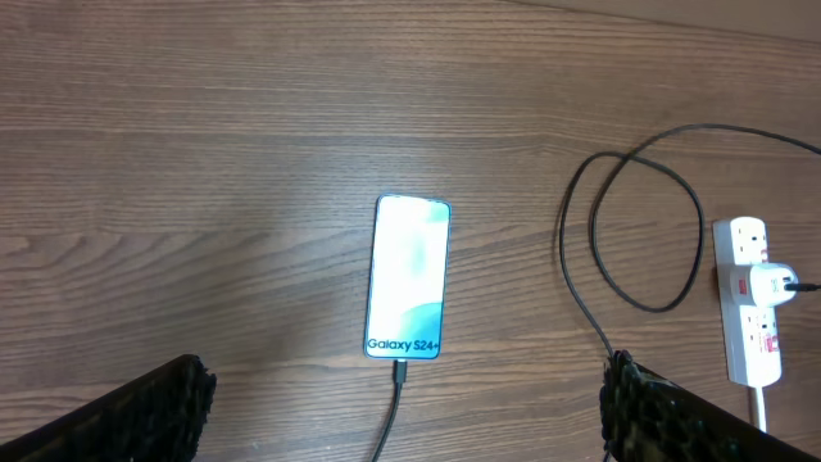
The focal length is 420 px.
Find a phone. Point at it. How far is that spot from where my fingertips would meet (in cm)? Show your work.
Where the fingertips would meet: pixel (407, 379), depth ~ 9.5 cm
Phone: pixel (412, 232), depth ~ 41.6 cm
Forward = object depth - fingertip depth = 41.6 - 9.5 = 32.1 cm
Right of the fingertips ~ 0.2 cm
Down from the fingertips ~ -3.2 cm
Total distance = sqrt(forward**2 + right**2 + down**2) = sqrt(32.1**2 + 0.2**2 + (-3.2)**2) = 32.3 cm
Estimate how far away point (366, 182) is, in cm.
41.5
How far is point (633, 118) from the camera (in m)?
0.511
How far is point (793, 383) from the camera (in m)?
0.553
